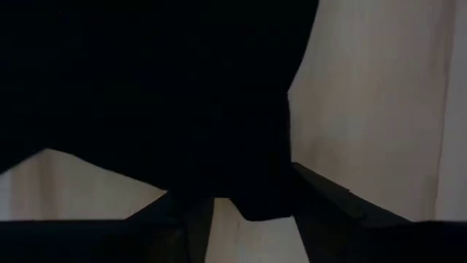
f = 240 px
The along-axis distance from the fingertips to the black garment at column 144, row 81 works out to 1.0 inches.
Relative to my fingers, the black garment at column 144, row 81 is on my left.
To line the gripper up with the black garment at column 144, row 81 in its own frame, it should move 2.2 inches left and 1.5 inches up.
